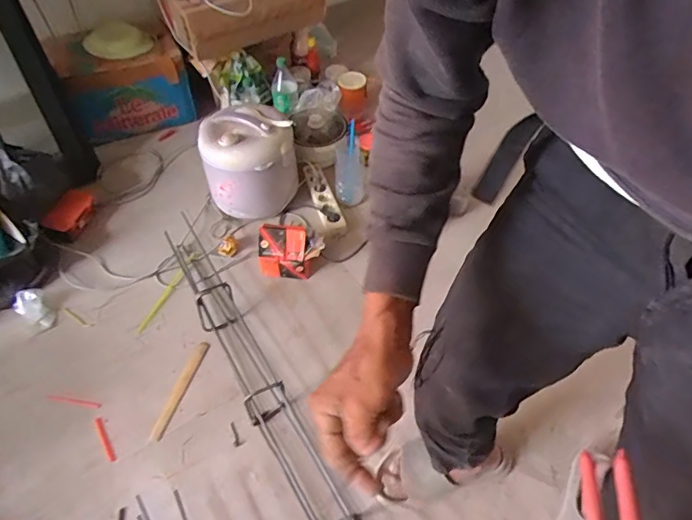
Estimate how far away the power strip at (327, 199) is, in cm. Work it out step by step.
Edge pixels: (310, 162), (337, 233)
Actual span ≈ 23.3 cm
Span in pixels = sqrt((337 - 310)^2 + (233 - 162)^2) = 76 px
Focal length ≈ 480 px
Depth = focal length * actual span / span in pixels = 480 * 23.3 / 76 = 147.2 cm
